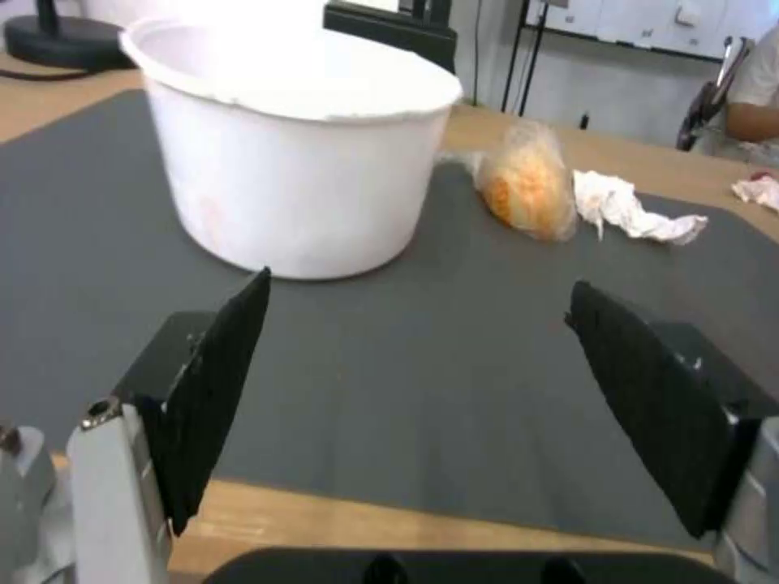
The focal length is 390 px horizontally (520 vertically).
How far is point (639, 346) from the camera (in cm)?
9.8
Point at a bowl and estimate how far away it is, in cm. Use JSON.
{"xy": [300, 148], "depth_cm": 20.1}
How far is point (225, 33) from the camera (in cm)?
31.7
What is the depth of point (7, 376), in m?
0.168
